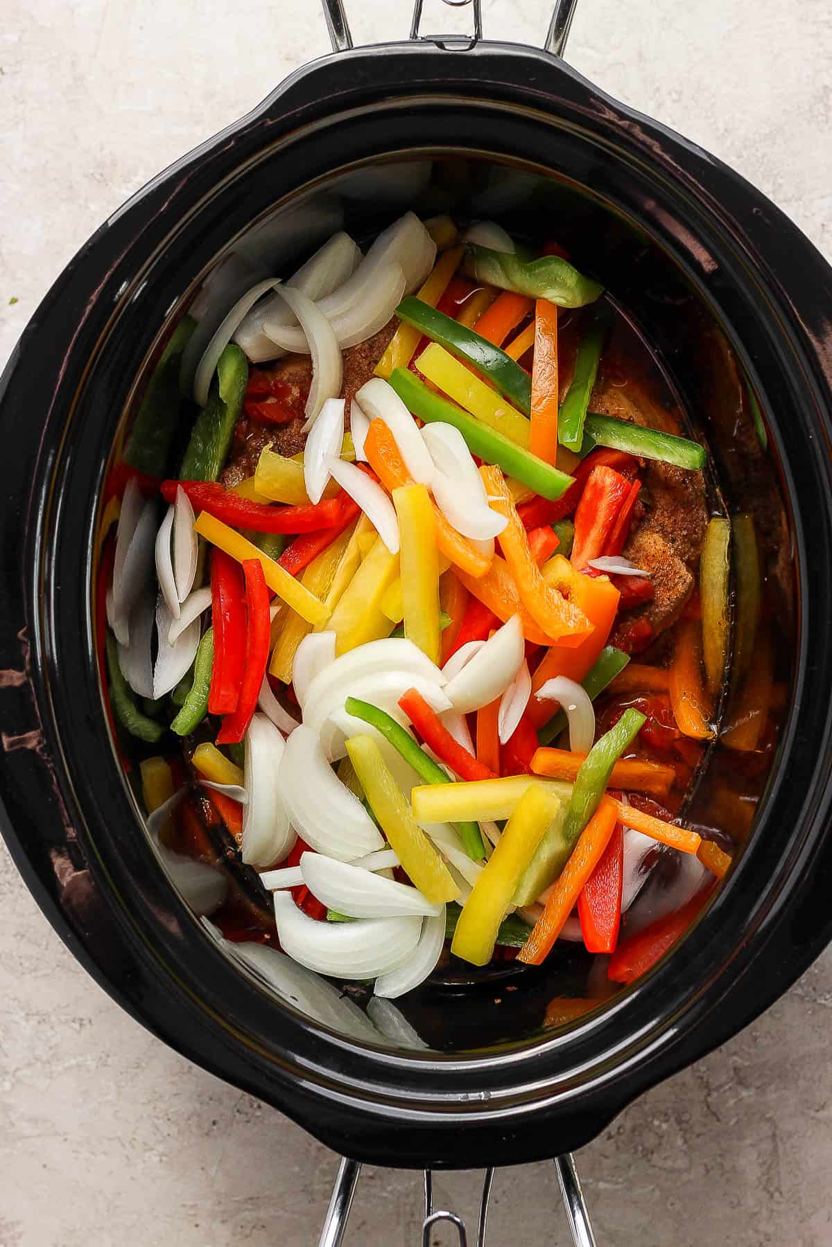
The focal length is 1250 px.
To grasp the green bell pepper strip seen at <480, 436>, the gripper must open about 1.0 cm.
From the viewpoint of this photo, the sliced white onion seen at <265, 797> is 47.2 cm away.
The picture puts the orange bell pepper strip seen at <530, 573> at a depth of 45.6 cm.
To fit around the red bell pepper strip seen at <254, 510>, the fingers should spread 1.0 cm.
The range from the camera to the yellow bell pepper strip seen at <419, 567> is 45.6 cm.
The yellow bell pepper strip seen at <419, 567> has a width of 1.4 cm.
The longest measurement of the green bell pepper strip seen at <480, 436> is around 7.7 cm.
